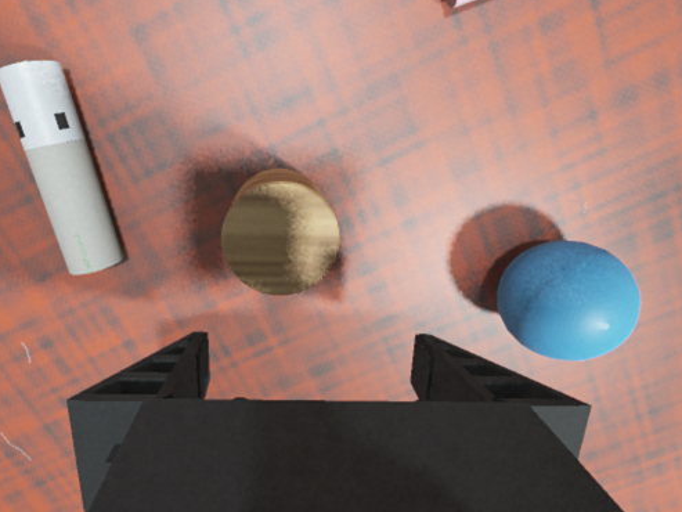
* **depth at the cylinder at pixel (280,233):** 12.6 cm
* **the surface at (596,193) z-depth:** 17.5 cm
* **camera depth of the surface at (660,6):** 15.9 cm
